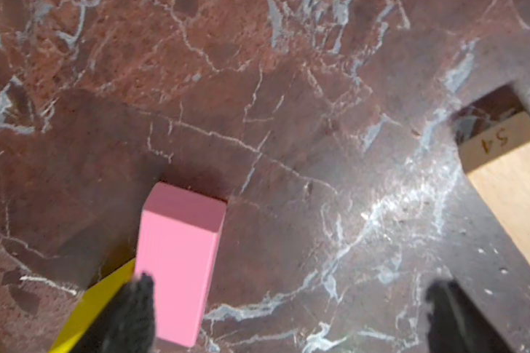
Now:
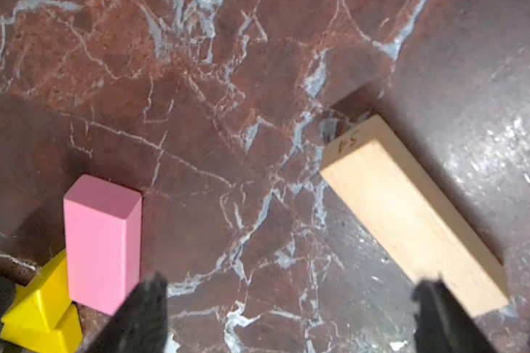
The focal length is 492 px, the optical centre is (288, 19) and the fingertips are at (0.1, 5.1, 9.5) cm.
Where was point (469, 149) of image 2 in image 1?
out of view
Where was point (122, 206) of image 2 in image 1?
[212, 218]
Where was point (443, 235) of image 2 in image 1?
out of view
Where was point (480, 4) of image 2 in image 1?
out of view
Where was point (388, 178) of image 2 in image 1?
out of view
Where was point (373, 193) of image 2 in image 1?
[524, 198]
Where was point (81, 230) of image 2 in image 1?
[158, 246]
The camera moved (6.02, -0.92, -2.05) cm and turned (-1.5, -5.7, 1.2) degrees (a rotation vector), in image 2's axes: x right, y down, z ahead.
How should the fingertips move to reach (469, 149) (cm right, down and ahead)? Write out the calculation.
In image 1: out of view, so can't triangulate
Depth by eye ≈ 16.7 cm
Right of the camera ≈ 6.2 cm
Down from the camera ≈ 4.1 cm
From the fingertips = (right, down, depth) − fingertips = (6.2, 4.1, 16.7) − (0.1, 5.1, 9.5) = (6.1, -1.0, 7.2) cm
Would closing now pinch that exact spot? no
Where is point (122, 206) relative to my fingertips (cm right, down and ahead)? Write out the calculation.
In image 1: (212, 218)
Lens distortion: small
With the camera's turn undone = (212, 218) rotated by (1.5, 5.7, -1.2) degrees = (266, 202)
Parallax in x = 266 − 122 = 144 px
Pixels from centre = 266 − 288 = -22 px
Depth = (focal length × move right − pixels from centre × move ahead) / parallax = (492 × 6.02 − (-22) × (-2.05)) / 144 = (2961.84 − 45.1) / 144 = 2916.74 / 144 = 20.3 cm
Right of the camera ≈ -6.8 cm
Down from the camera ≈ 7.2 cm
From the fingertips = (right, down, depth) − fingertips = (-6.8, 7.2, 20.3) − (0.1, 5.1, 9.5) = (-6.9, 2.1, 10.8) cm
Would closing now pinch that exact spot? no
